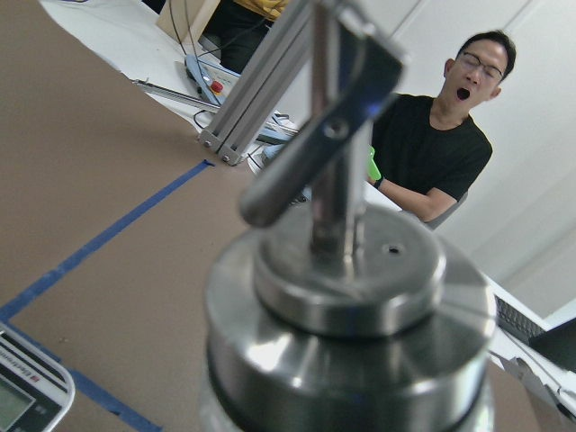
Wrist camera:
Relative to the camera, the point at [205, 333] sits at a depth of 0.36 metres.
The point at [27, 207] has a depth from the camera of 0.34 metres.
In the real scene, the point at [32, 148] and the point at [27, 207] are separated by 0.08 metres, point to point.
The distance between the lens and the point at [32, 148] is 0.40 metres.
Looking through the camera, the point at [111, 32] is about 0.95 metres away.
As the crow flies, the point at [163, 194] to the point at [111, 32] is 0.68 metres.
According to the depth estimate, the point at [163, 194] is 0.46 metres from the camera.
